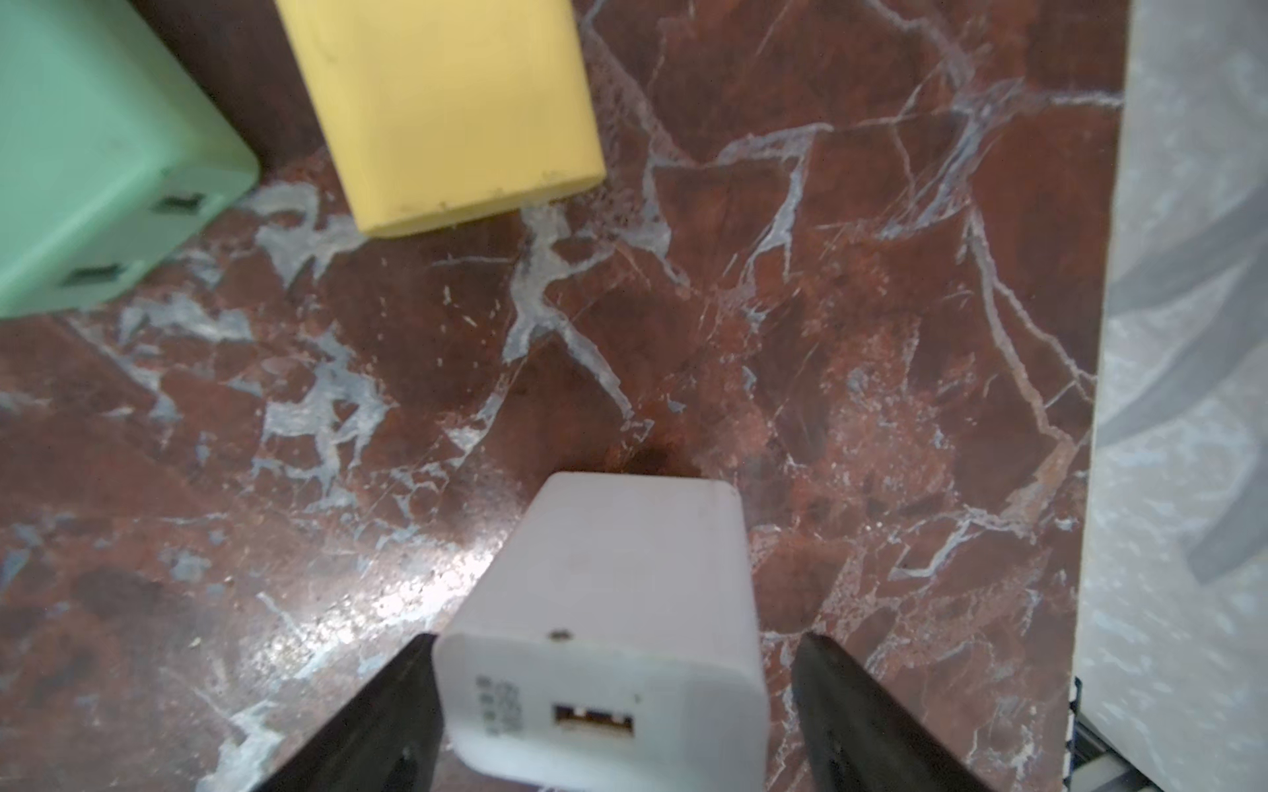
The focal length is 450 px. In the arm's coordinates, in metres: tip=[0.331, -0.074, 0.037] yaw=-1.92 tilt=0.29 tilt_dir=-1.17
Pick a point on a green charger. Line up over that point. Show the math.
Green charger: pixel (90, 172)
Where the gripper would land: (598, 559)
Gap right in the image ≈ -0.074 m
Gap up in the image ≈ 0.085 m
Image right, in the arm's axes = (cos(yaw), sin(yaw)) = (cos(-1.92), sin(-1.92)) = (-0.342, -0.940)
Image up, in the arm's axes = (-sin(yaw), cos(yaw)) = (0.940, -0.342)
Move = gap right × image right + gap up × image up = -0.074 × (-0.342, -0.940) + 0.085 × (0.940, -0.342) = (0.105, 0.040) m
New position = tip + move = (0.331, -0.074) + (0.105, 0.040) = (0.436, -0.034) m
Length of the move = √(0.105² + 0.040²) = 0.112 m
Lined up before the move (within 0.02 m)? 0.112 ≥ 0.02, so no
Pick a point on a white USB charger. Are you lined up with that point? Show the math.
White USB charger: pixel (603, 618)
Where the gripper would land: (598, 559)
Gap right in the image ≈ -0.007 m
Gap up in the image ≈ 0.026 m, ignoring height (the point only appears below the landing spot because of the viewpoint)
Image right, in the arm's axes = (cos(yaw), sin(yaw)) = (cos(-1.92), sin(-1.92)) = (-0.342, -0.940)
Image up, in the arm's axes = (-sin(yaw), cos(yaw)) = (0.940, -0.342)
Move = gap right × image right + gap up × image up = -0.007 × (-0.342, -0.940) + 0.026 × (0.940, -0.342) = (0.027, -0.002) m
New position = tip + move = (0.331, -0.074) + (0.027, -0.002) = (0.358, -0.076) m
Length of the move = √(0.027² + (-0.002)²) = 0.027 m
Lined up (within 0.02 m)? 0.027 ≥ 0.02, so no
